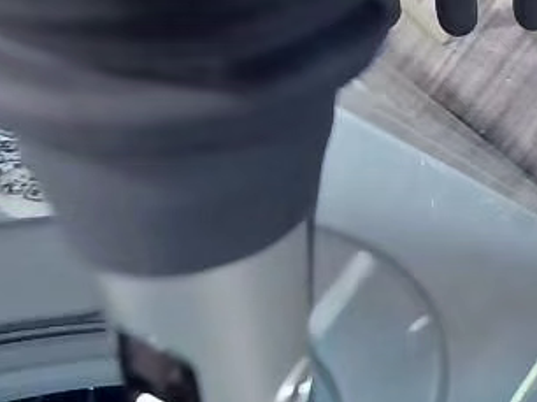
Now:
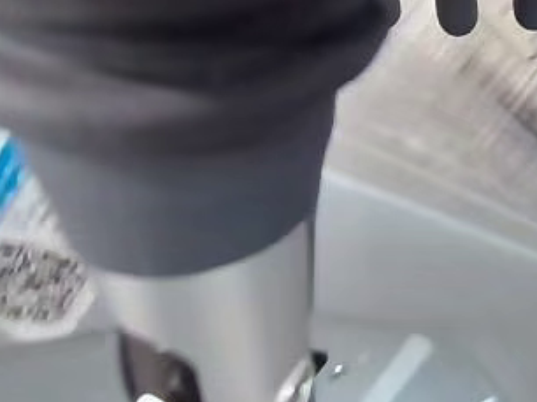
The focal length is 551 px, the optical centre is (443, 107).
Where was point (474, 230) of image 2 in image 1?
[418, 148]
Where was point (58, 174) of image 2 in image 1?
on the gripper
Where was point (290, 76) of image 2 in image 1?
on the gripper
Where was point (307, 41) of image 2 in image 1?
on the gripper
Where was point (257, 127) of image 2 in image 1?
on the gripper
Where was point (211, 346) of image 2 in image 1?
on the gripper
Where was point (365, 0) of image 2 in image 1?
on the gripper
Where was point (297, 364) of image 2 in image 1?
on the gripper
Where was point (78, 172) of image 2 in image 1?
on the gripper
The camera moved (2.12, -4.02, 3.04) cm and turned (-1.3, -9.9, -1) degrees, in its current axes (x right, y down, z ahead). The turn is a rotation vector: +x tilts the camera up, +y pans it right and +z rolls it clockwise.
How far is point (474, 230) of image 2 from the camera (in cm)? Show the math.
In image 1: (418, 148)
Lens distortion: small
Corrected for the turn = (418, 148) rotated by (1.3, 9.9, 1) degrees = (513, 136)
Parallax in y = 136 − 230 = -94 px
Pixels from centre = 136 − 107 = 29 px
Depth = (focal length × move down − pixels from centre × move ahead) ÷ parallax = (551 × (-4.02) − 29 × 3.04) ÷ (-94) = (-2215.02 − 88.16) ÷ (-94) = -2303.18 ÷ (-94) = 24.5 cm
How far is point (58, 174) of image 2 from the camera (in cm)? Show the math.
In image 1: it moves with the camera, so can't triangulate
Estimated depth ≈ 6.2 cm
